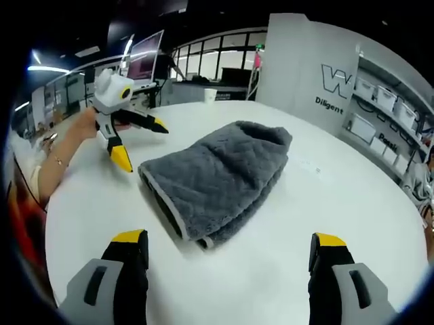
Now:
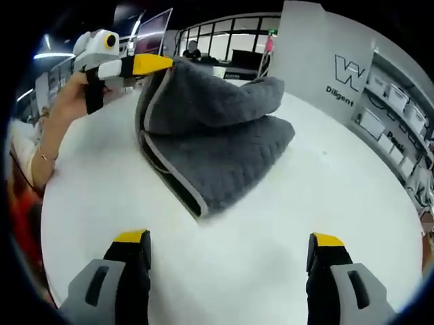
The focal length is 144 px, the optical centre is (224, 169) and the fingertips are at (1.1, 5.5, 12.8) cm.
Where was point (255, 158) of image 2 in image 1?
[252, 190]
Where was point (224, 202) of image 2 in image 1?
[226, 232]
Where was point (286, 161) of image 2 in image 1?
[282, 185]
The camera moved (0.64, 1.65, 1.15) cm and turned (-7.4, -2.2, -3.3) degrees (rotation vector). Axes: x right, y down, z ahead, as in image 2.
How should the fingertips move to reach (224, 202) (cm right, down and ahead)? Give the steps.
Match in image 1: (226, 232)
Lens distortion: small
Corrected for the turn = (226, 232) rotated by (7.4, 2.2, 3.3) degrees = (228, 211)
Disparity in y = 211 - 202 = 9 px, too small to triangulate
Depth ~ 14.7 cm
Right of the camera ~ -0.1 cm
Down from the camera ~ 3.5 cm
From the fingertips = (right, down, depth) - fingertips = (-0.1, 3.5, 14.7) - (1.1, 5.5, 12.8) = (-1.2, -2.0, 1.9) cm
Between the fingers? no
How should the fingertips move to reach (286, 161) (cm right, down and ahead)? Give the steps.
Match in image 1: (282, 185)
Lens distortion: small
Corrected for the turn = (282, 185) rotated by (7.4, 2.2, 3.3) degrees = (288, 170)
Disparity in y = 170 - 161 = 9 px, too small to triangulate
Depth ~ 24.2 cm
Right of the camera ~ 11.1 cm
Down from the camera ~ -1.4 cm
From the fingertips = (right, down, depth) - fingertips = (11.1, -1.4, 24.2) - (1.1, 5.5, 12.8) = (10.0, -6.9, 11.4) cm
Between the fingers? no
